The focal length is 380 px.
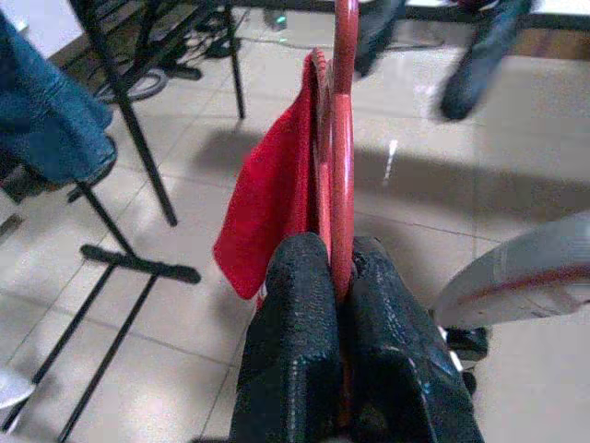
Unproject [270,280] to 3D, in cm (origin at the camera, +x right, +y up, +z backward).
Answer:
(-0.5, -1.1, -7.2)

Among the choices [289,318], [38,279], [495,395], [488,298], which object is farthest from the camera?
[38,279]

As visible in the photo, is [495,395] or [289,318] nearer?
[289,318]

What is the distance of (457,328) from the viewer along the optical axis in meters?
0.564

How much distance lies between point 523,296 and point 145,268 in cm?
91.9

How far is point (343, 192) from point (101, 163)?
2.179 feet

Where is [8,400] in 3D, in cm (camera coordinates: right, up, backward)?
(-50.2, -30.3, -64.8)

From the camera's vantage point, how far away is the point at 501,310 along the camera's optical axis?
1.536 feet

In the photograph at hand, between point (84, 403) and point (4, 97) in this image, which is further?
point (84, 403)

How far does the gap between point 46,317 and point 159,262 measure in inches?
12.53

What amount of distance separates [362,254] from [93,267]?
1171 mm

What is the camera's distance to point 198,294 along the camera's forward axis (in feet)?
3.310

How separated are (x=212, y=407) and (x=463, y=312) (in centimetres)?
60.8

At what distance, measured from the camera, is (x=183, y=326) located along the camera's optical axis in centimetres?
95.8

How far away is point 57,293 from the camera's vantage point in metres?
1.030

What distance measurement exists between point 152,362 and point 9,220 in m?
0.728

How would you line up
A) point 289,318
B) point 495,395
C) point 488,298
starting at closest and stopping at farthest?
1. point 289,318
2. point 488,298
3. point 495,395

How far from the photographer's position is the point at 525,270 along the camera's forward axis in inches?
16.23

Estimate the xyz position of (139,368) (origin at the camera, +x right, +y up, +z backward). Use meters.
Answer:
(-0.382, -0.347, -0.897)

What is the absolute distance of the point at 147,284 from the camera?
102.4 centimetres

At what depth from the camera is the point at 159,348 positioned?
925 millimetres

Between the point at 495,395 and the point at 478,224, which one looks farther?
the point at 478,224

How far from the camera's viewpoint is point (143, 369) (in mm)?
896
